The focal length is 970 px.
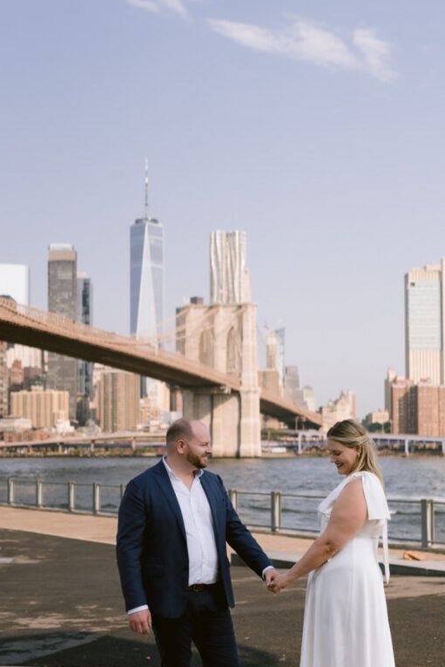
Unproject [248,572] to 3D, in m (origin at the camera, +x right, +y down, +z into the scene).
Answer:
(0.32, 2.90, 11.62)

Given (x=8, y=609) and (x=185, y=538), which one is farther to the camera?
(x=8, y=609)

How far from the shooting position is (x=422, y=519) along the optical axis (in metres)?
14.3

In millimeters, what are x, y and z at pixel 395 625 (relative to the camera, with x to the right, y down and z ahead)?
(1406, 2372, 7719)

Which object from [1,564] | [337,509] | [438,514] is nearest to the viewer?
[337,509]

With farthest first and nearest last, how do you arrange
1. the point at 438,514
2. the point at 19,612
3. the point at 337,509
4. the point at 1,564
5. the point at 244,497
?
the point at 244,497, the point at 438,514, the point at 1,564, the point at 19,612, the point at 337,509

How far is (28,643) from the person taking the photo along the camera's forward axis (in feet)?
24.2

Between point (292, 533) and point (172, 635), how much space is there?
13.5 meters

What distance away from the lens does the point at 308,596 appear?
426 cm

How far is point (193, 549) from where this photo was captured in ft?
14.1

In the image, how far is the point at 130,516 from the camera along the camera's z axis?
14.0 feet

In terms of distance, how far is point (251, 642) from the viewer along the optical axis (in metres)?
7.32

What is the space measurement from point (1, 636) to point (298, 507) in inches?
1382

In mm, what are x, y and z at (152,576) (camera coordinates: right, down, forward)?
(-308, 1072, 4236)

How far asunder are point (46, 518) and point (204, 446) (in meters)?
17.8

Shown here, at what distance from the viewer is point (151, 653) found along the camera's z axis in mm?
7007

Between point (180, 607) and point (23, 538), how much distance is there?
12.9 metres

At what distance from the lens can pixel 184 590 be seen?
4222mm

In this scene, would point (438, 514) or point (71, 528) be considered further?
point (71, 528)

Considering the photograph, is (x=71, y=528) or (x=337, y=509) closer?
(x=337, y=509)

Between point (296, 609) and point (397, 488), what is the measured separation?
55159 mm

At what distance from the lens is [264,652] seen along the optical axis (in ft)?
22.8

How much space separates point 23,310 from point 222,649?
199 ft
